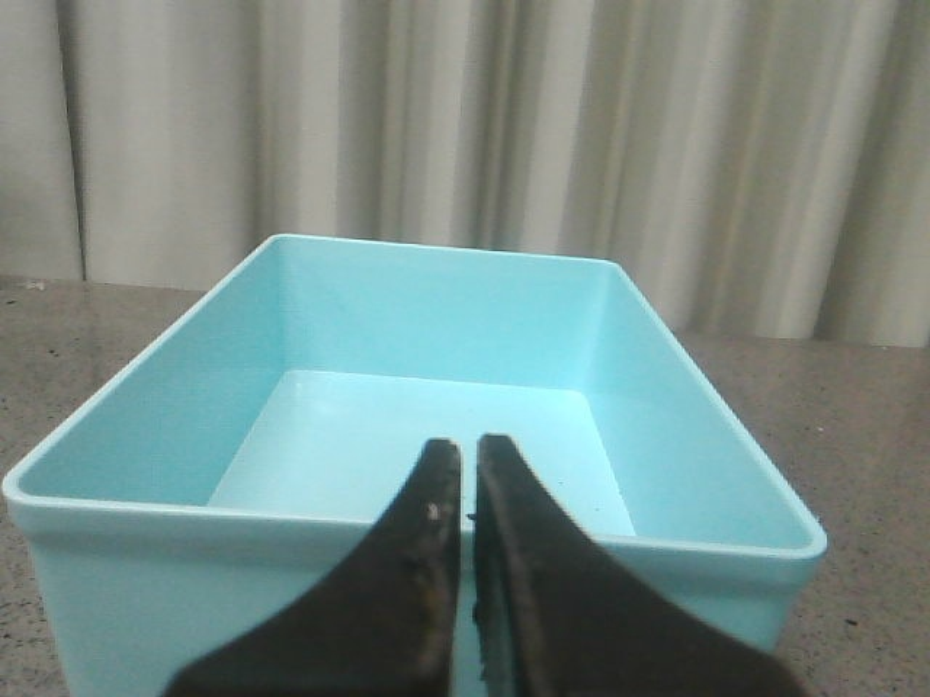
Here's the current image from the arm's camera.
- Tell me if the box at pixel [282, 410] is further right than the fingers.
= nope
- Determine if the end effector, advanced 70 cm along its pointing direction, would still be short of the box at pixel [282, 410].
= nope
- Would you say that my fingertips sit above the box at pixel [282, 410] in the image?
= nope
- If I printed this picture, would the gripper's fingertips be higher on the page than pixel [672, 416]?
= nope
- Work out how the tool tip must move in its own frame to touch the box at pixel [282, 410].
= 11.4 cm to the left / 14.5 cm down / 31.8 cm forward
